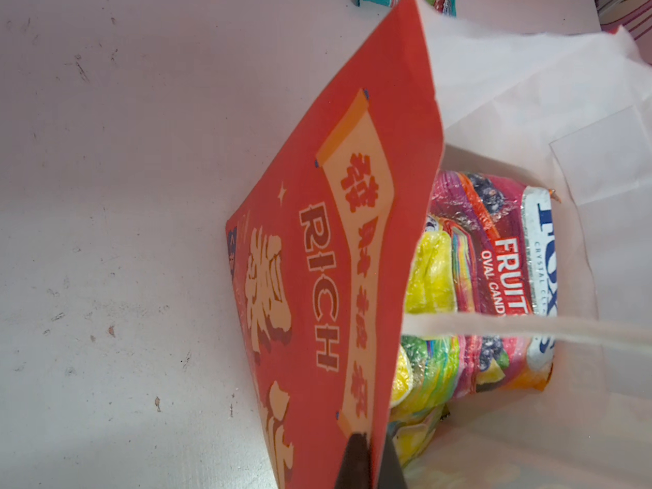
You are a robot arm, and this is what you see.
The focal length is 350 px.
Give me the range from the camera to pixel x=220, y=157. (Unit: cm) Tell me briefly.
33.4 centimeters.
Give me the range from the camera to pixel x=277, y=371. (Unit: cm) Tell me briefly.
16.1 centimeters.
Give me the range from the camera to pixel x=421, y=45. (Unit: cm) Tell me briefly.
7.9 centimeters.
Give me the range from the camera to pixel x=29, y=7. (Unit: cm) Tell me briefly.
30.6 centimeters.
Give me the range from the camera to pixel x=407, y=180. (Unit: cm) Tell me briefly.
8.0 centimeters.
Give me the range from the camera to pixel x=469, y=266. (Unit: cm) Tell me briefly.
17.3 centimeters.
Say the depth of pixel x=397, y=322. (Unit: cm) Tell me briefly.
Around 7.8 centimeters.
